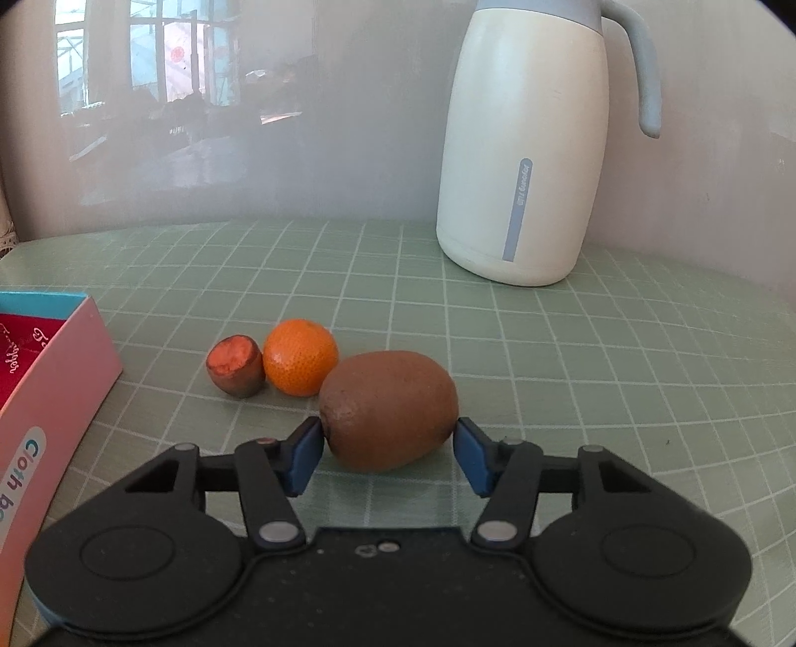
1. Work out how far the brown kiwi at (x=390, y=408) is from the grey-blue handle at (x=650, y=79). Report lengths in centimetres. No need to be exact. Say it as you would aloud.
Twenty-nine centimetres
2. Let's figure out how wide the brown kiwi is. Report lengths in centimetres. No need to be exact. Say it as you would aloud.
Six centimetres
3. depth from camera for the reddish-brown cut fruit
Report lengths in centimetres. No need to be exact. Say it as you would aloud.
Seventeen centimetres
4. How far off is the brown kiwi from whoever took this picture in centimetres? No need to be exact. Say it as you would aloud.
Fourteen centimetres
